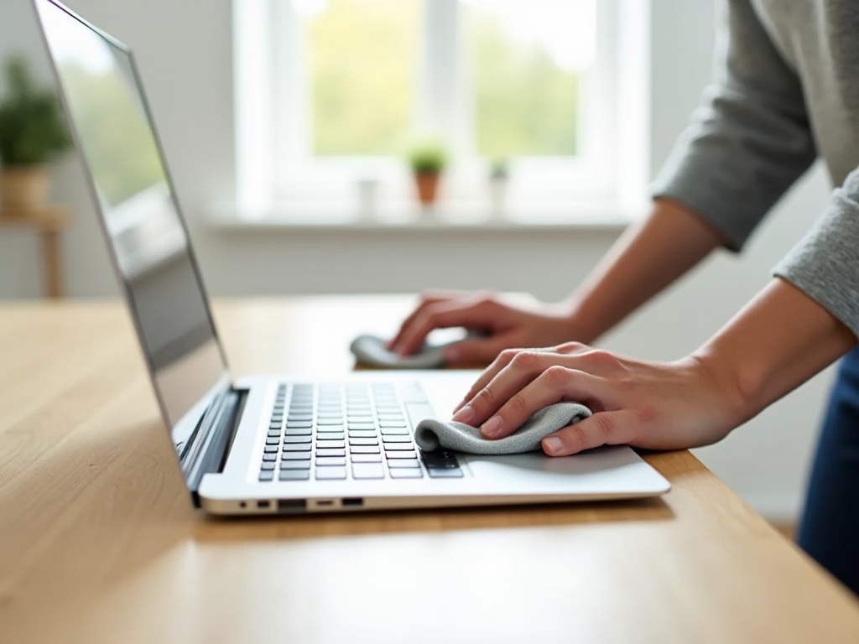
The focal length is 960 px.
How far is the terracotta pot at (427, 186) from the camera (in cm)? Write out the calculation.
Opposite edges: (427, 171), (427, 206)
Real size: about 9.0 cm
Size in pixels = 206 - 171 = 35 px
Distance = focal length * real size / size in pixels = 960 * 9.0 / 35 = 246.9 cm
